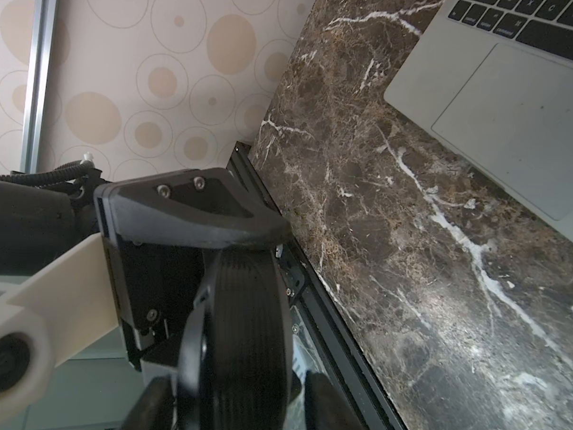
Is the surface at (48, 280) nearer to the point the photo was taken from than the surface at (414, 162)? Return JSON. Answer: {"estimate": true}
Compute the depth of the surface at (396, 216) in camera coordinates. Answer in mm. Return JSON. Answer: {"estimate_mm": 381}
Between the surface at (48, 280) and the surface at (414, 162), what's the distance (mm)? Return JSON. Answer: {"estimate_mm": 356}
